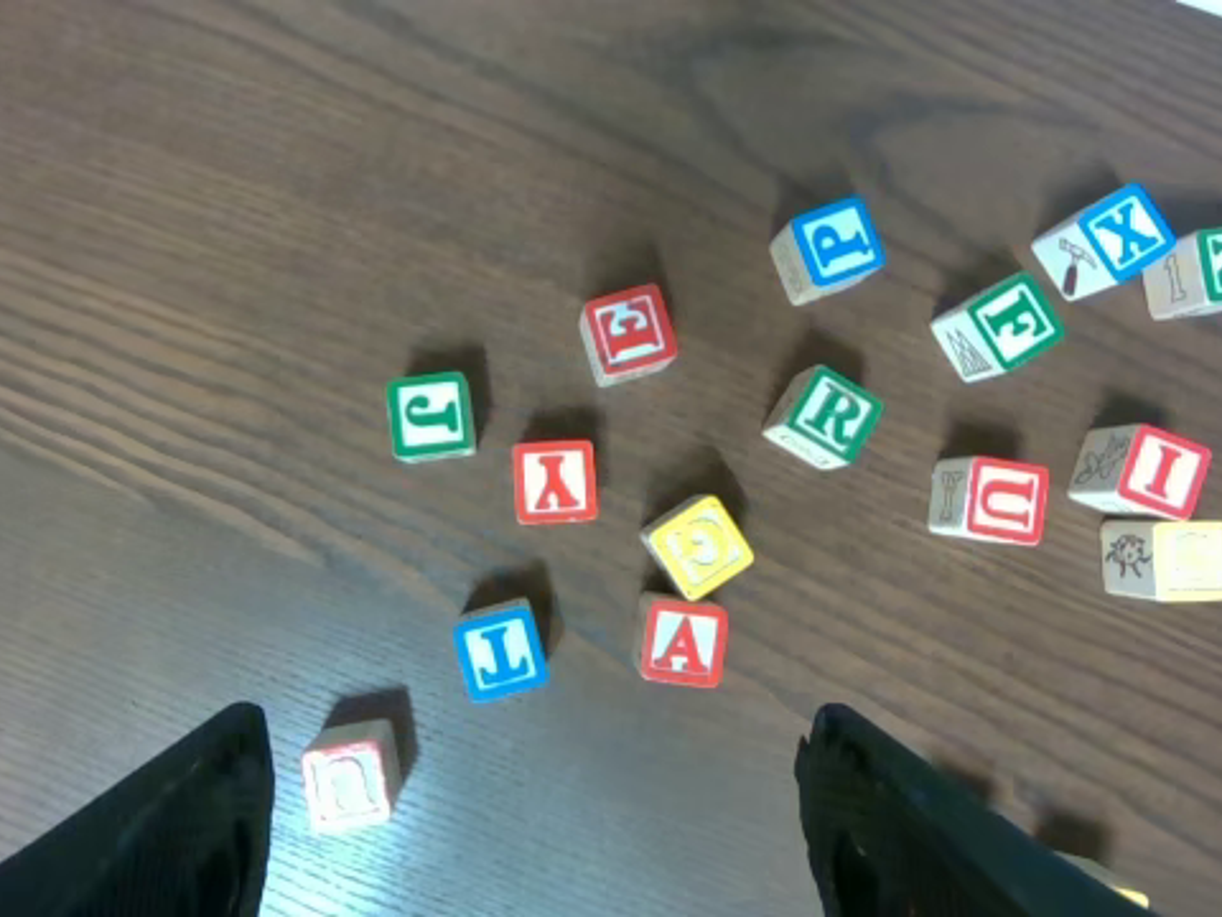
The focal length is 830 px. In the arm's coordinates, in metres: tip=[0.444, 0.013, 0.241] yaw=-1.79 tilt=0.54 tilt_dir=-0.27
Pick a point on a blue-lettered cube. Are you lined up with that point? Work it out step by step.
Blue-lettered cube: at (500, 638)
Going straight down, the gripper lands at: (509, 588)
Error right in the image ≈ -0.003 m
Error up in the image ≈ -0.016 m
Image right, in the arm's axes = (cos(yaw), sin(yaw)) = (cos(-1.79), sin(-1.79)) = (-0.217, -0.976)
Image up, in the arm's axes = (-sin(yaw), cos(yaw)) = (0.976, -0.217)
Move = error right * image right + error up * image up = -0.003 * (-0.217, -0.976) + (-0.016) * (0.976, -0.217) = (-0.015, 0.006) m
Target = tip + move = (0.444, 0.013) + (-0.015, 0.006) = (0.429, 0.019) m
Length of the move = sqrt((-0.015)^2 + 0.006^2) = 0.016 m
Lined up (within 0.02 m)? 0.016 < 0.02, so yes
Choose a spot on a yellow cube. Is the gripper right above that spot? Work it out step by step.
Yellow cube: at (696, 546)
Going straight down, the gripper lands at: (509, 588)
Error right in the image ≈ 0.071 m
Error up in the image ≈ 0.019 m
Image right, in the arm's axes = (cos(yaw), sin(yaw)) = (cos(-1.79), sin(-1.79)) = (-0.217, -0.976)
Image up, in the arm's axes = (-sin(yaw), cos(yaw)) = (0.976, -0.217)
Move = error right * image right + error up * image up = 0.071 * (-0.217, -0.976) + 0.019 * (0.976, -0.217) = (0.003, -0.073) m
Target = tip + move = (0.444, 0.013) + (0.003, -0.073) = (0.447, -0.060) m
Length of the move = sqrt(0.003^2 + (-0.073)^2) = 0.073 m
Lined up (within 0.02 m)? 0.073 >= 0.02, so no
